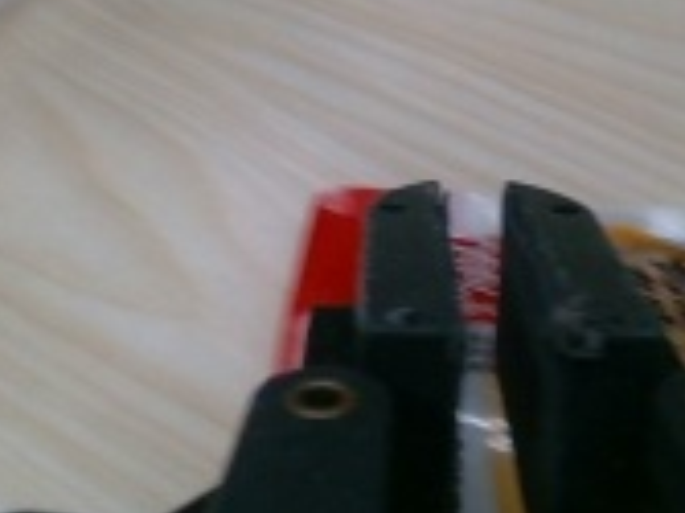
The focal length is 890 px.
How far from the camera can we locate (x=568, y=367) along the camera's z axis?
7.2cm

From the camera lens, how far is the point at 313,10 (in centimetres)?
21.3

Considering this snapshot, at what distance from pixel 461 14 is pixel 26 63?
0.339ft

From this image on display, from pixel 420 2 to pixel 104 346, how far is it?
109mm

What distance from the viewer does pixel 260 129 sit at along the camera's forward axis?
197 millimetres

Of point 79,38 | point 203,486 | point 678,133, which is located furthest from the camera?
point 79,38

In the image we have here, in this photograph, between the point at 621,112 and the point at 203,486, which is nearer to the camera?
the point at 203,486

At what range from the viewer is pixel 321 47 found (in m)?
0.21

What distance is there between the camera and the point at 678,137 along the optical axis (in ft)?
0.62

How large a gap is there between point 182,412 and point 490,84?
9.8cm

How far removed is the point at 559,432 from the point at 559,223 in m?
0.03

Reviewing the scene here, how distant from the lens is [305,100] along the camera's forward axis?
0.657 ft

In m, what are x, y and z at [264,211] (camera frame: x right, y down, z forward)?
(-0.016, -0.010, 0.186)

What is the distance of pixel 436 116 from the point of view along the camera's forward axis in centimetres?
19.6

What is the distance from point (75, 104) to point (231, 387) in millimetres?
79

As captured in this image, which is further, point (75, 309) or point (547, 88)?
point (547, 88)

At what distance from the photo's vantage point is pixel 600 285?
8.0cm

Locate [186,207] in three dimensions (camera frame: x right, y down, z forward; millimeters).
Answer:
(-32, -11, 188)

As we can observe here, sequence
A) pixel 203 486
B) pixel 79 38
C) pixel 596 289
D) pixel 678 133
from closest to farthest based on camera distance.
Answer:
pixel 596 289, pixel 203 486, pixel 678 133, pixel 79 38

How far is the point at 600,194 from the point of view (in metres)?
0.18

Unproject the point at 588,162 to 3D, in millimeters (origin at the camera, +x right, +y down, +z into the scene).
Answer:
(53, -20, 188)

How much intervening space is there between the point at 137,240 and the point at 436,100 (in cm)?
7.2

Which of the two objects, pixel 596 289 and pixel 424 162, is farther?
pixel 424 162
